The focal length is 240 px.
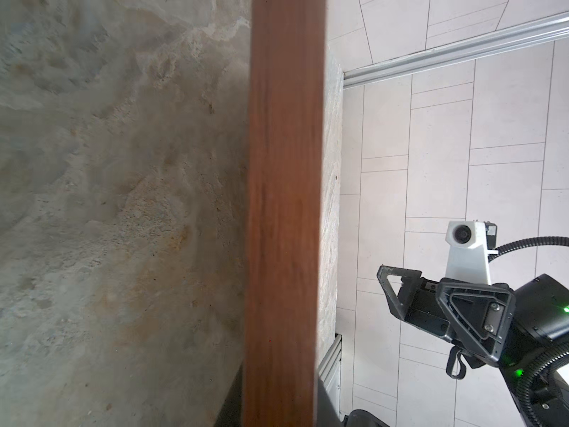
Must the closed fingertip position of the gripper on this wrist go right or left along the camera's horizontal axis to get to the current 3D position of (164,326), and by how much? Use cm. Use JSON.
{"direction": "left", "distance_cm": 9.0}

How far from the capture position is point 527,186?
22.22 inches

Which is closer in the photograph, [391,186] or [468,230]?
[468,230]

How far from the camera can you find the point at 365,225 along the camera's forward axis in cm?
72.0

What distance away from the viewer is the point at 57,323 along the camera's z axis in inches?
4.87

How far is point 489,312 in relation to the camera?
0.250m

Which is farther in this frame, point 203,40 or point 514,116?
point 514,116

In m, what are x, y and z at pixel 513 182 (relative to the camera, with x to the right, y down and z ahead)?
(0.525, -0.066, 0.575)

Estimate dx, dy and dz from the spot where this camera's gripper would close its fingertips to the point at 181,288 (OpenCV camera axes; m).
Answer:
(-0.082, 0.004, 0.102)

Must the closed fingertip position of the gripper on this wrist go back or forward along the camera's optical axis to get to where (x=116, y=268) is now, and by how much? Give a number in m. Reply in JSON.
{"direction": "forward", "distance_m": 0.058}

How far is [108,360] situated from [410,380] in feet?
2.527

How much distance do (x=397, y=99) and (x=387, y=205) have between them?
0.903ft

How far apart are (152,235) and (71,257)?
4.9cm

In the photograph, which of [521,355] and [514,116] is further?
[514,116]

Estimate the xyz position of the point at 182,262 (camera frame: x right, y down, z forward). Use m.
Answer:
(-0.086, 0.039, 0.195)

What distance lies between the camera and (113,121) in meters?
0.148

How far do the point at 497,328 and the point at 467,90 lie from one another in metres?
0.583

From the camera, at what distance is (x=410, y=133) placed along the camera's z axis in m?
0.670

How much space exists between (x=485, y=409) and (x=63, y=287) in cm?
87.1

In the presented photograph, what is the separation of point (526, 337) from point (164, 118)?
1.447 feet

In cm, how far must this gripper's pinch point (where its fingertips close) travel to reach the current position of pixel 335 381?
72.0

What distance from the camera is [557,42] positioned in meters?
0.548

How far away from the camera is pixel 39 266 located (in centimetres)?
11.7

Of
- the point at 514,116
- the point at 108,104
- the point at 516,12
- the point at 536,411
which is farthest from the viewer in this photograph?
the point at 514,116

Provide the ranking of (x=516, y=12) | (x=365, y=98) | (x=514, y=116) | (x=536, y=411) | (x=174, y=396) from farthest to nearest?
(x=365, y=98)
(x=514, y=116)
(x=516, y=12)
(x=536, y=411)
(x=174, y=396)

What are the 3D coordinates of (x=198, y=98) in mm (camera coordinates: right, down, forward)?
(-75, -92, 207)

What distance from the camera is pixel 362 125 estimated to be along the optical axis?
2.368 ft
